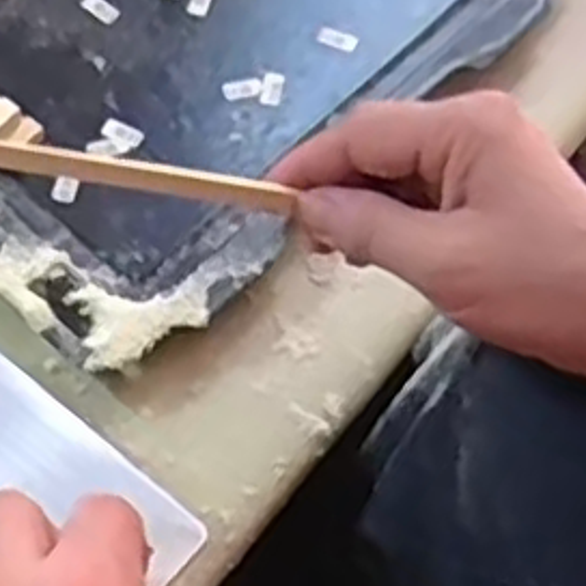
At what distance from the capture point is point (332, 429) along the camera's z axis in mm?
544

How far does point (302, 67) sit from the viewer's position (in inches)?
25.07

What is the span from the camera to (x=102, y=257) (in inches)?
22.54

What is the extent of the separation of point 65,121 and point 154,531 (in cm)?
25.7

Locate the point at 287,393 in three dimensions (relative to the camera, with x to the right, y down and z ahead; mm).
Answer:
(-3, 45, 550)

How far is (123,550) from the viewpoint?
33.5 centimetres

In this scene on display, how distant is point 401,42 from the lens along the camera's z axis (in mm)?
654

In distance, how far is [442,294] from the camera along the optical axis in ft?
1.360

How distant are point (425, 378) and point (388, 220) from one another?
4.23 inches

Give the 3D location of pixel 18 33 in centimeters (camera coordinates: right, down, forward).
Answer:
(-14.3, -13.5, 62.8)

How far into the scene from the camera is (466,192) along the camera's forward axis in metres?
0.417

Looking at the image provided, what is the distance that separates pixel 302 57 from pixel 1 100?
0.521ft

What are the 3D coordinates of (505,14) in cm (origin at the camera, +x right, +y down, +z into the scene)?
(10.5, -14.0, 64.0)

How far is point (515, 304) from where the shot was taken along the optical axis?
1.332ft

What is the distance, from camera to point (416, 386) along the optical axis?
0.519m
